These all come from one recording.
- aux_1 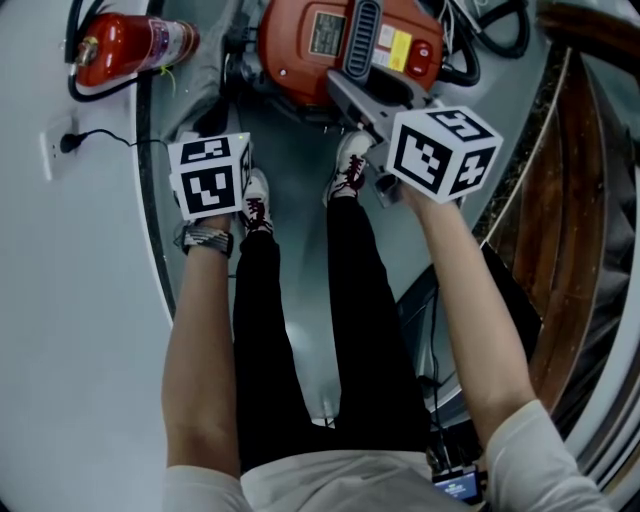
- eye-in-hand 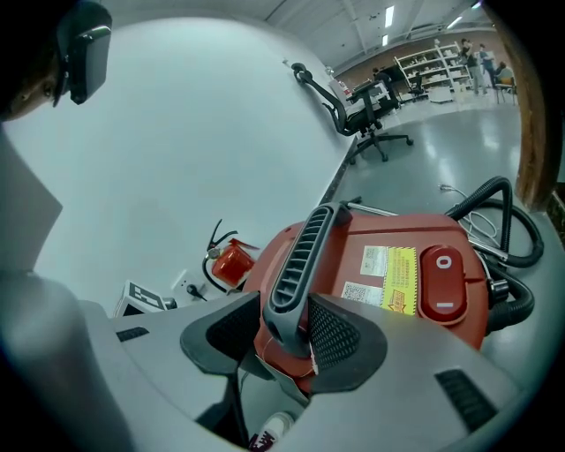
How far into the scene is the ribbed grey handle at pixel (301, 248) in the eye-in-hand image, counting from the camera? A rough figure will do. 5 inches.
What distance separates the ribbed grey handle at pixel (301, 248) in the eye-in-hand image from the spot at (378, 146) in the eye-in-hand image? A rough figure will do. 56 inches.
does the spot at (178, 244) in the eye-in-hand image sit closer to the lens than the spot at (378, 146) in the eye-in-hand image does Yes.
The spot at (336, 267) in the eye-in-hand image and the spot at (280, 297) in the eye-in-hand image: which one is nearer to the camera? The spot at (280, 297) in the eye-in-hand image.
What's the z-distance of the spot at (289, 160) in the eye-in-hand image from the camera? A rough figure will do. 30 inches.
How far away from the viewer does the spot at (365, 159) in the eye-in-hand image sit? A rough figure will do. 47 inches.
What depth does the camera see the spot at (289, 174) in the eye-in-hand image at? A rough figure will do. 29 inches.
